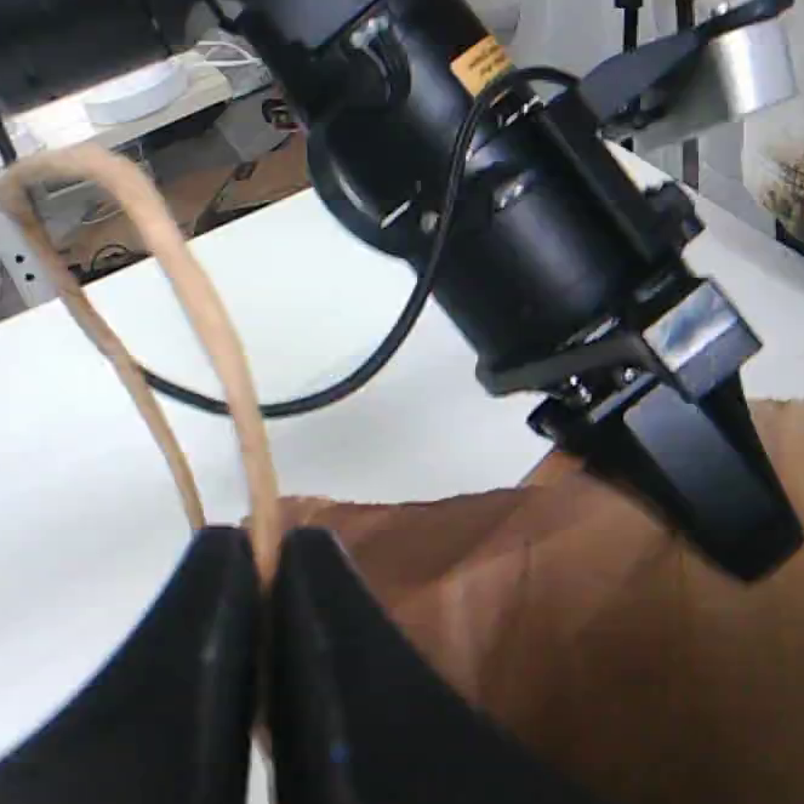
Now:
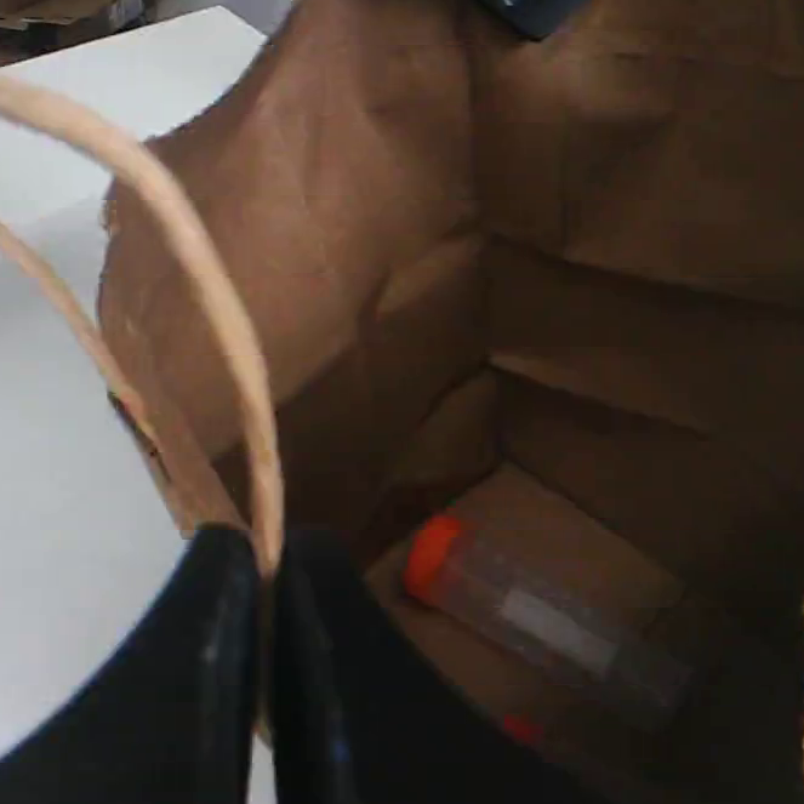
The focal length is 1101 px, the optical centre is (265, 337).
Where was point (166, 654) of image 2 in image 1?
on the gripper
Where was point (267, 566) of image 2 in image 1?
on the gripper
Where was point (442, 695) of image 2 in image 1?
on the gripper
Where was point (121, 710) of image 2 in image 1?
on the gripper
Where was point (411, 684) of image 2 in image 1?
on the gripper
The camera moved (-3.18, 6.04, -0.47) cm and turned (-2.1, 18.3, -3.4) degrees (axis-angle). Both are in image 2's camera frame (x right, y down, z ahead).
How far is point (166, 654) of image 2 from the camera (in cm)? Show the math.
In image 1: it moves with the camera, so can't triangulate
Depth ≈ 8.7 cm
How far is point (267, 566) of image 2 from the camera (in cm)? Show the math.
In image 1: it moves with the camera, so can't triangulate
Depth ≈ 10.8 cm
